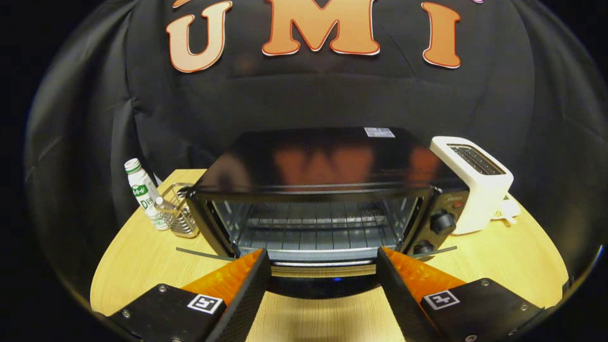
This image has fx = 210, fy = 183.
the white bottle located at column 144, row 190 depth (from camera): 12.3 inches
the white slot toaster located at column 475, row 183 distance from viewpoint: 9.8 inches
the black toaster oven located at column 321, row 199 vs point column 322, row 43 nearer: the black toaster oven located at column 321, row 199
